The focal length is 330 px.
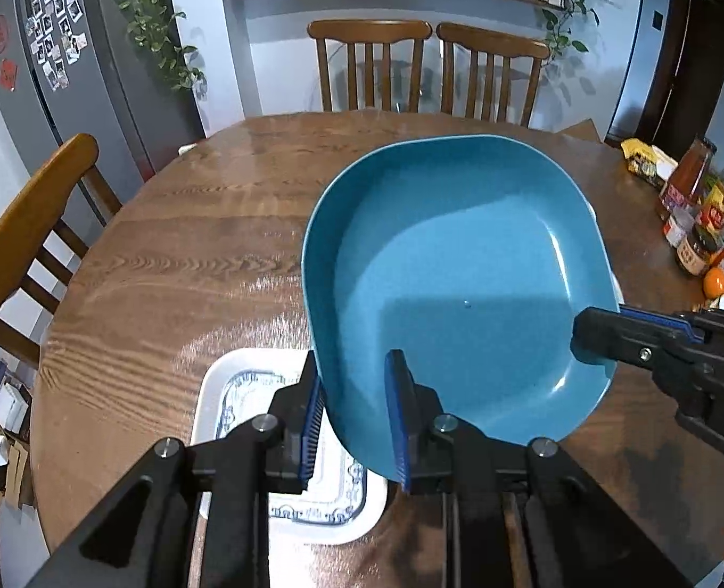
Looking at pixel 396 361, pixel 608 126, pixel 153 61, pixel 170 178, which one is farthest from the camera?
pixel 608 126

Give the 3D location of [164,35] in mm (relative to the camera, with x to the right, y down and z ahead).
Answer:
(-754, -968, 766)

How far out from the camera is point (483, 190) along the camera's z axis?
146mm

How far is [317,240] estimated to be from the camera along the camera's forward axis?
0.414 feet

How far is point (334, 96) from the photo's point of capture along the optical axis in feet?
3.937

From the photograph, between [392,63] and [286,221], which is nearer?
[286,221]

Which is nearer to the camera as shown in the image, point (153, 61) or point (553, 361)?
point (553, 361)

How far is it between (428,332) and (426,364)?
0.014 m

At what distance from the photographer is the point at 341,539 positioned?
17.2 centimetres

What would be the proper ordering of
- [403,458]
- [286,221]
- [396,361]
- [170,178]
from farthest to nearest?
[170,178], [286,221], [396,361], [403,458]

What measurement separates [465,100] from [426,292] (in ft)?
4.337

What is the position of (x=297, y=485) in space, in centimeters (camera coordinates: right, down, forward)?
(-1.5, 4.5, 6.6)

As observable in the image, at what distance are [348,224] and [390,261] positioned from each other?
2.4cm

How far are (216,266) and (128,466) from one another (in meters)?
0.239

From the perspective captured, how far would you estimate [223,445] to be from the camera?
0.067m

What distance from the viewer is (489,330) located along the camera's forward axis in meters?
0.132

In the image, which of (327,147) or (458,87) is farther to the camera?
(458,87)

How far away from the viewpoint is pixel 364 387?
4.87 inches

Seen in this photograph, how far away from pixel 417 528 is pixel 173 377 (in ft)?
0.818

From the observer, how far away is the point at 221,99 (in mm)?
1139

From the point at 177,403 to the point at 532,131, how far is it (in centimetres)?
74.0

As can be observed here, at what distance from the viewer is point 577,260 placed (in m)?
0.129

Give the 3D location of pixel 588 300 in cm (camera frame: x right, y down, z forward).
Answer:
(10.4, 0.4, 12.4)
